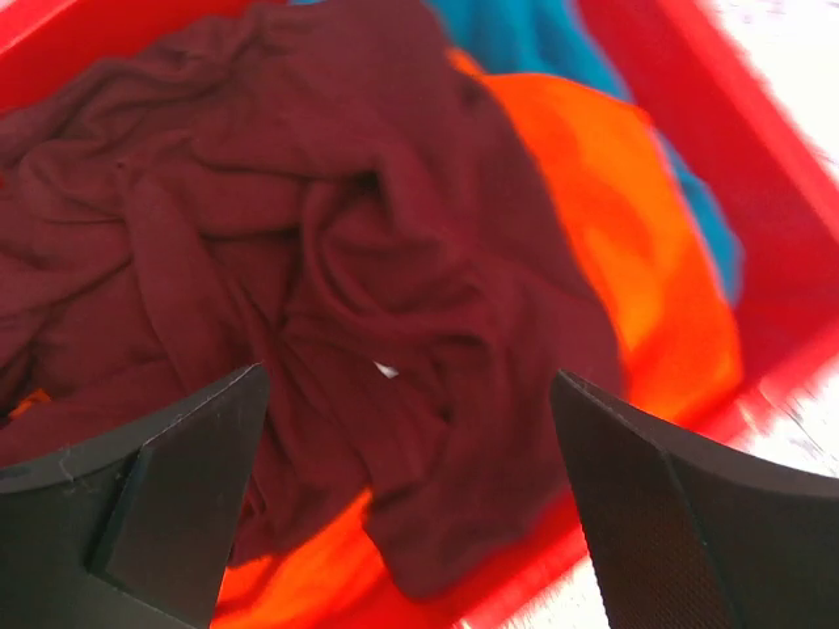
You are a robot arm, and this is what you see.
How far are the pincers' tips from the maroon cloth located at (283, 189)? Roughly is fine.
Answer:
10 cm
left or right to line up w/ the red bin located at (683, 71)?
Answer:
Right
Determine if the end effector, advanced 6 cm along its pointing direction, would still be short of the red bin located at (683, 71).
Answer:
Yes
